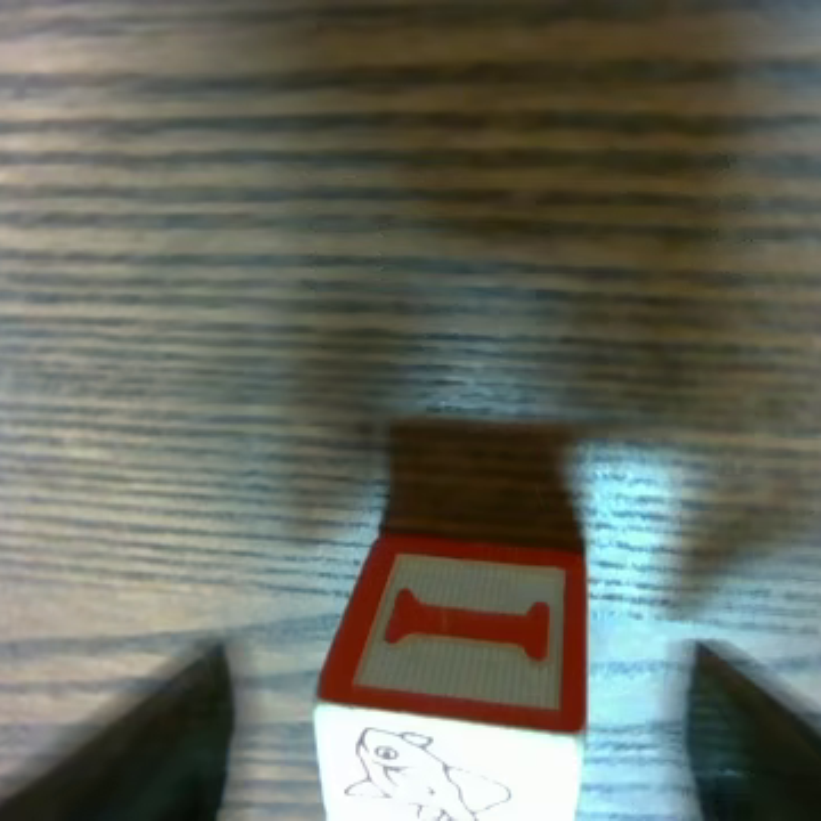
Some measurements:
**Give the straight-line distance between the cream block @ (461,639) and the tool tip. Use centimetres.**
1.0 cm.

